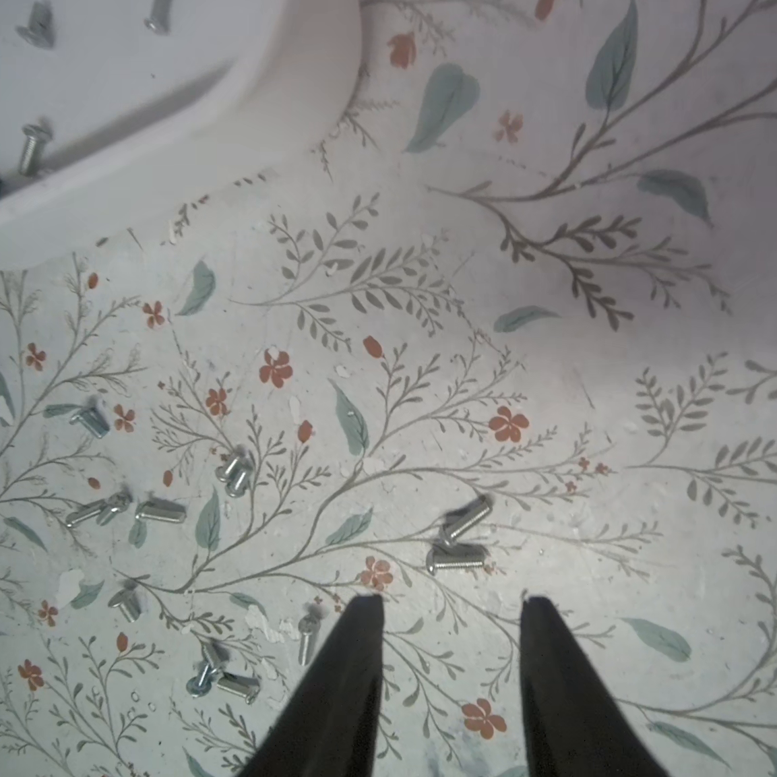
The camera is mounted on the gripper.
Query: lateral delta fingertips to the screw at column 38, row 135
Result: Probably 19.7 cm left.
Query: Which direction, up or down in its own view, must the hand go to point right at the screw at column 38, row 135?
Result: Camera frame says up.
